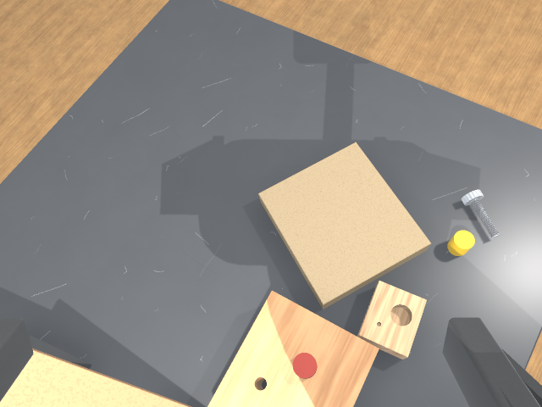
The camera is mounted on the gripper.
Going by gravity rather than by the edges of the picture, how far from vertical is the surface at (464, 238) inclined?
90 deg
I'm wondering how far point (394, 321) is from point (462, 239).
4.8 inches
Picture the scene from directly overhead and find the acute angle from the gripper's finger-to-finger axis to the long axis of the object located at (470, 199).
71 deg
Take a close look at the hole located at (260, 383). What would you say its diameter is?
0.5 inches
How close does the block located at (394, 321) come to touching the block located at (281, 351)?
0.2 inches
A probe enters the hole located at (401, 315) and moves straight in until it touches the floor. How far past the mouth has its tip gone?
0.6 inches
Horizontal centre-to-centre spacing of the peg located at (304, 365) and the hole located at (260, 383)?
1.9 inches
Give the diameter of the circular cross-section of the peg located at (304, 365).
0.9 inches
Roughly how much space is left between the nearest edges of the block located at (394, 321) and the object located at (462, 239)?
2.9 inches
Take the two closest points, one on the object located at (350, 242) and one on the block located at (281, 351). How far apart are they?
0.6 inches
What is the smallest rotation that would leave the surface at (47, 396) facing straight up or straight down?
37 deg
